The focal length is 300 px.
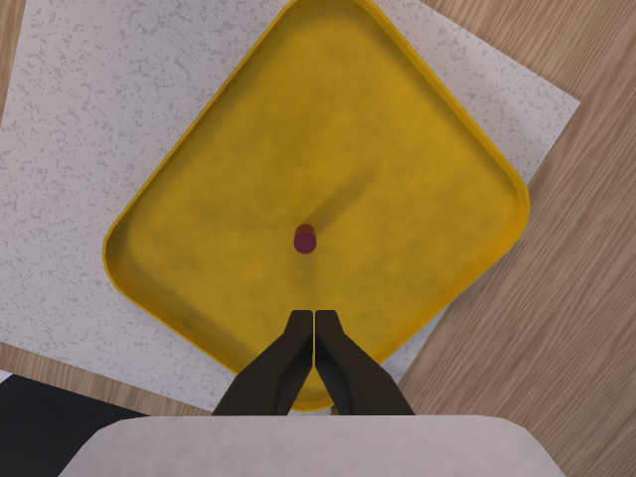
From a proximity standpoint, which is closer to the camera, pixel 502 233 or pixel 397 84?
pixel 397 84

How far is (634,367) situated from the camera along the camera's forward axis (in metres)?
0.323

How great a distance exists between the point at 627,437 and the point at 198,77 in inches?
23.24

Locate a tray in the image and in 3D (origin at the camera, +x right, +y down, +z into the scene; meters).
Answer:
[328, 166], at (0.009, -0.059, 0.247)

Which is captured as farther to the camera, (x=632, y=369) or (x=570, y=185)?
(x=632, y=369)

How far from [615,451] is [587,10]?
47.0cm

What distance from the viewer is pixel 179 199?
0.818 feet

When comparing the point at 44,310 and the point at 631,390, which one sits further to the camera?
the point at 631,390

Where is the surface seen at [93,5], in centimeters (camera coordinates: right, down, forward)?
(-15.9, -16.6, 21.3)

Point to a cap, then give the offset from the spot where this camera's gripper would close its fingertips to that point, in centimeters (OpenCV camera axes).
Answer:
[305, 238], offset (-0.8, -4.0, 9.8)

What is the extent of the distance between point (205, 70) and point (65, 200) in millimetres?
159

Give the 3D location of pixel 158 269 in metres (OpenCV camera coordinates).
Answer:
(-0.141, 0.028, 0.265)

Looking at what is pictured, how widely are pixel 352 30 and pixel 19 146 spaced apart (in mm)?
273

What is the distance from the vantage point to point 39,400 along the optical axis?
518 mm

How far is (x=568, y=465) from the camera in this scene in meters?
0.359

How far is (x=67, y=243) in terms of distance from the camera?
258mm

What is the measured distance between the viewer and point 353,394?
8.4 cm

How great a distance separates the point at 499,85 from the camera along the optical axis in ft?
0.784

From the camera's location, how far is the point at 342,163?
0.247 meters
